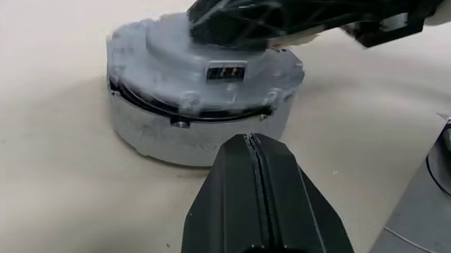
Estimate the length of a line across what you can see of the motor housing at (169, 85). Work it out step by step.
Actual size ≈ 8.1 cm
Edge pixels: (106, 63), (284, 127)
Size in pixels = √((284 - 106)² + (127 - 63)²) = 189 px
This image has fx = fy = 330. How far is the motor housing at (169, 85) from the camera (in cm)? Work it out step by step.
Distance = focal length · actual size / size in pixels = 330 · 8.1 / 189 = 14.1 cm
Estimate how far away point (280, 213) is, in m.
0.06
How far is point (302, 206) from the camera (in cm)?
6.3
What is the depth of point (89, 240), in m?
0.11
